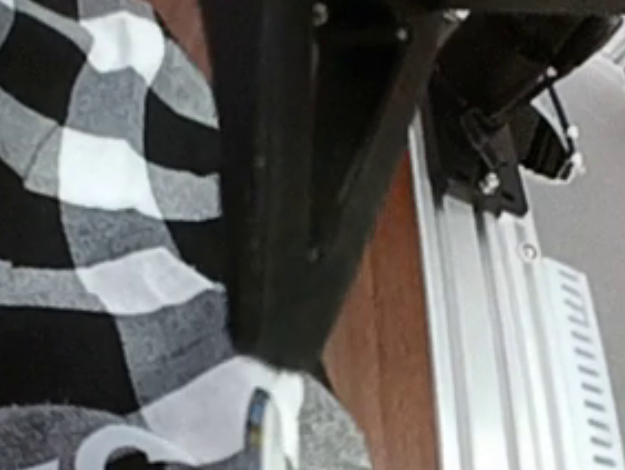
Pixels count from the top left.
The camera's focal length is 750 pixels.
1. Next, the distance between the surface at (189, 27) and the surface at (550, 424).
28.8 centimeters
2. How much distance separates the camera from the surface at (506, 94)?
45.6 centimeters
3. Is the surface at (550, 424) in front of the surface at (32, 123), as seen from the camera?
No
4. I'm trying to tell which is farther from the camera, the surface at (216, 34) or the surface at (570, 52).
The surface at (570, 52)
